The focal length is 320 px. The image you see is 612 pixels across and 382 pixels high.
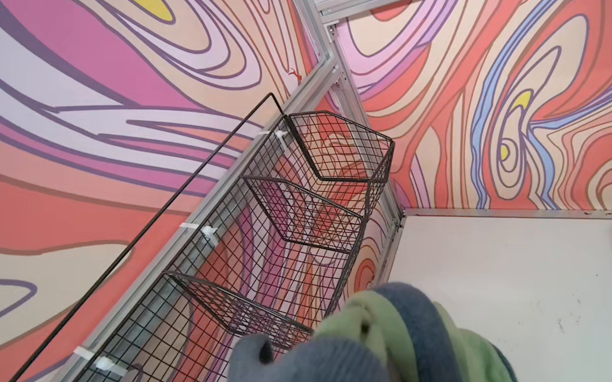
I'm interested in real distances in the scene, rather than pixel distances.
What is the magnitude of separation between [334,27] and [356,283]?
18.40 inches

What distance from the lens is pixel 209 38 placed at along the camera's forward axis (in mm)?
414

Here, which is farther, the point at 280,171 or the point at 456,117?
the point at 456,117

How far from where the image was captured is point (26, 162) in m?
0.29

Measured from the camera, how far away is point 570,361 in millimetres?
399

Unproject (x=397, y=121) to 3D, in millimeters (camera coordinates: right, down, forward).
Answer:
(191, -133, 633)

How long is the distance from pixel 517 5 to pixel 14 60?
0.56 metres

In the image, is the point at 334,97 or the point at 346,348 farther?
the point at 334,97

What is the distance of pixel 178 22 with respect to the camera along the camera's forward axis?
1.264 ft

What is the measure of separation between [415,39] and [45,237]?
1.698 feet

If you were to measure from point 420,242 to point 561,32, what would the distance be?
0.44 m

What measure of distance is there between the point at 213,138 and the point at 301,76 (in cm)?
20.4

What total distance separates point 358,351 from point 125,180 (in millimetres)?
326

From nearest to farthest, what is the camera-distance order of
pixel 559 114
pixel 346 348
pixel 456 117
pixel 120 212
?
1. pixel 346 348
2. pixel 120 212
3. pixel 559 114
4. pixel 456 117

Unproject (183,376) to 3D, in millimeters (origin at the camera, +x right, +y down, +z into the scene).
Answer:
(-129, 190, 386)

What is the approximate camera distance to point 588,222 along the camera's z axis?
510 mm

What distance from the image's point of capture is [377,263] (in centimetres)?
74.8

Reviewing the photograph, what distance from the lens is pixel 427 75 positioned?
541 mm

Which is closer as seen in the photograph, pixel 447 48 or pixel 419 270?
pixel 447 48

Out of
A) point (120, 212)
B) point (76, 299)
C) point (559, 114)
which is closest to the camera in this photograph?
point (76, 299)

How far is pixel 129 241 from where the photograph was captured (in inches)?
13.56

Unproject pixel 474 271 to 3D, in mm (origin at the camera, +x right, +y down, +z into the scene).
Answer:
(322, 145, 564)

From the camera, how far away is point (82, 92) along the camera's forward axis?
0.32 metres
